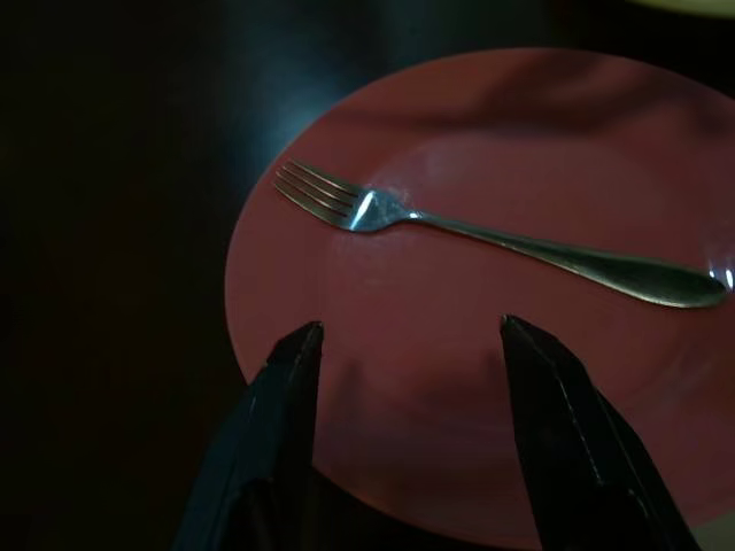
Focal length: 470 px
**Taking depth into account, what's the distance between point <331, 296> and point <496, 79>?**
0.122 metres

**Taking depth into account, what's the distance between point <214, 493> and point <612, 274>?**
0.140 metres

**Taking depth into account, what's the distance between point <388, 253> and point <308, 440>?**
0.111 metres

